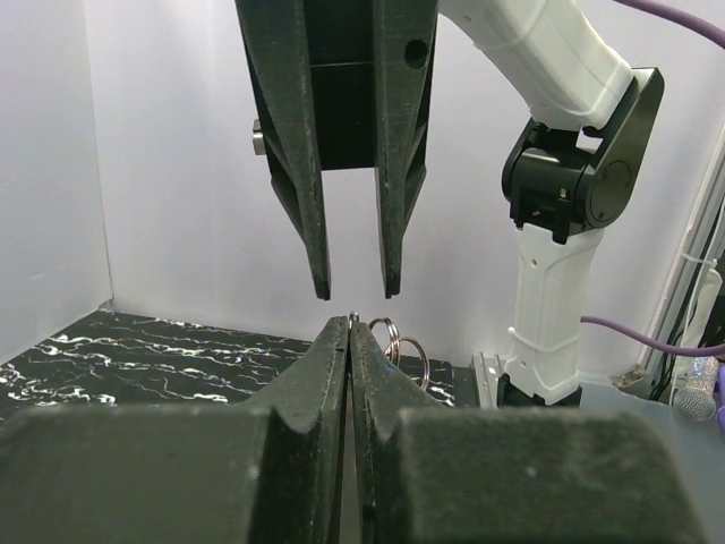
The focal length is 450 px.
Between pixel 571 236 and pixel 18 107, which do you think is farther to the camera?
pixel 18 107

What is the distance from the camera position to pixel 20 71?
649mm

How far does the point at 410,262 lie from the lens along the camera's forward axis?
783 millimetres

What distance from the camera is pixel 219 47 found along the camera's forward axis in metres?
0.708

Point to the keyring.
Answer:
(386,333)

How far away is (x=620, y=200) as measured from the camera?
1.238 feet

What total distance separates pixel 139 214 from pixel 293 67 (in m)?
0.800

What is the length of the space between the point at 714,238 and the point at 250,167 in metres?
0.742

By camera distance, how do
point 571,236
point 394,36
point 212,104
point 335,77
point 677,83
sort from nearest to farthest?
point 394,36 < point 335,77 < point 571,236 < point 677,83 < point 212,104

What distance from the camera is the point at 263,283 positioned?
846 mm

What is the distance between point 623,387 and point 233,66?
855mm

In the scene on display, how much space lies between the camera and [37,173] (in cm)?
70.8

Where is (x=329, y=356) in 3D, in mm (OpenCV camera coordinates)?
(-6, 19, 106)

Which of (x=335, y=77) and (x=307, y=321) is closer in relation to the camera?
(x=335, y=77)

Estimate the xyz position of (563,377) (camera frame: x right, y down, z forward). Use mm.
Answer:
(221, 108, 466)

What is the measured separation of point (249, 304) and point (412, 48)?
0.764 m

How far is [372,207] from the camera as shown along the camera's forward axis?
0.759 m

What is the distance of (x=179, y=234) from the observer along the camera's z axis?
84.3cm
